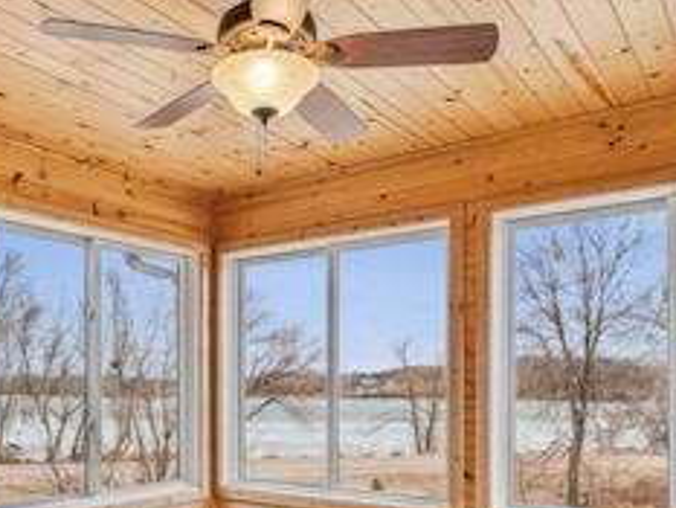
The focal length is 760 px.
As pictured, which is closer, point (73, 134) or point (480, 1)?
point (480, 1)

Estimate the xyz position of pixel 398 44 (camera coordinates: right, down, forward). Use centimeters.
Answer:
(14, -53, 217)

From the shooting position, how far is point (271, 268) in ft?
15.7

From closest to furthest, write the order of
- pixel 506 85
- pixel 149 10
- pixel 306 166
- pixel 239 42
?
pixel 239 42 < pixel 149 10 < pixel 506 85 < pixel 306 166

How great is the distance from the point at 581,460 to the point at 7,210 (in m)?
3.01

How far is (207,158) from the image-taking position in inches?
162

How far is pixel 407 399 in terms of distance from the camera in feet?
13.8

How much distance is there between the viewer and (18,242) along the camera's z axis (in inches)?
149

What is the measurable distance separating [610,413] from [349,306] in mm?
1524

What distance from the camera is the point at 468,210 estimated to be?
13.2ft

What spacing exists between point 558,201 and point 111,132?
2.13 m

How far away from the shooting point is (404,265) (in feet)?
14.3

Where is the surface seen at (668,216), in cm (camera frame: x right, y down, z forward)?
(143, -13, 368)

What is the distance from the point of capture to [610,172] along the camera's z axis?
3.71 meters

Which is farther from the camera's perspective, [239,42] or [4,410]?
[4,410]

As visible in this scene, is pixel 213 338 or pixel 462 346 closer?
pixel 462 346

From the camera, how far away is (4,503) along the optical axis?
11.3 feet

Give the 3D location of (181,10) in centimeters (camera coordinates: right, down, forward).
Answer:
(-52, -76, 255)

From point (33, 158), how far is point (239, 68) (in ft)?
6.70

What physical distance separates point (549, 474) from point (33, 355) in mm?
2666

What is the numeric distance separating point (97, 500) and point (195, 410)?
922 millimetres

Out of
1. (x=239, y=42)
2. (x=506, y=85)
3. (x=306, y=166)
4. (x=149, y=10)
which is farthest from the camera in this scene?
(x=306, y=166)

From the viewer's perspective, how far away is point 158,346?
4508 millimetres
